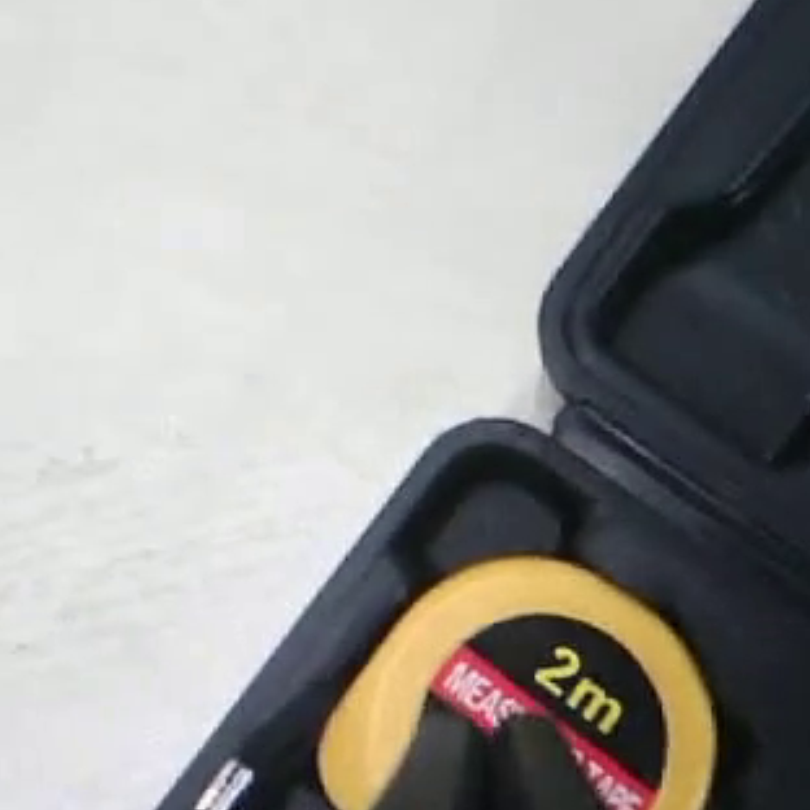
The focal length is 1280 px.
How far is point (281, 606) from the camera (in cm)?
23.9
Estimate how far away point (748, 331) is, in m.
0.235
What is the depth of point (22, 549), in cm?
24.3
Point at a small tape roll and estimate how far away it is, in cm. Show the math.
Location: (512, 637)
Edge pixels: (359, 676), (716, 728)
Size in pixels = √((716 − 359)² + (728 − 676)²) = 361 px
Real size ≈ 5.8 cm
Distance from the camera = focal length × real size / size in pixels = 1280 × 5.8 / 361 = 20.6 cm
